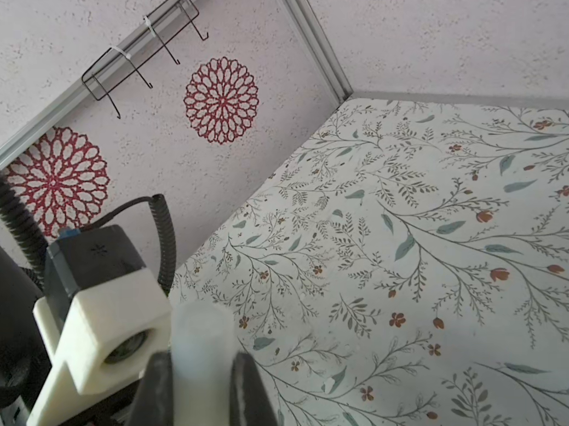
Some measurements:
What margin of depth does the spot at pixel (318,341) have over the whitish translucent pen cap located at (201,374)? [cm] -> 38.7 cm
closer one? the spot at pixel (241,290) / the spot at pixel (51,349) -> The spot at pixel (51,349)
What is the distance between the camera and the spot at pixel (397,220)? [cm] -> 54.2 cm
Of the two, the spot at pixel (85,173) and the spot at pixel (8,51), which is closest to the camera? -> The spot at pixel (8,51)
What is the direct line distance between the whitish translucent pen cap located at (201,374) and the spot at pixel (318,341)? [cm] -> 40.4 cm
what is distance of the spot at pixel (108,228) to the camera
[cm] -> 13.6 cm
Tell me how far it is between the spot at pixel (85,173) and the spot at pixel (51,349). [cm] -> 61.7 cm
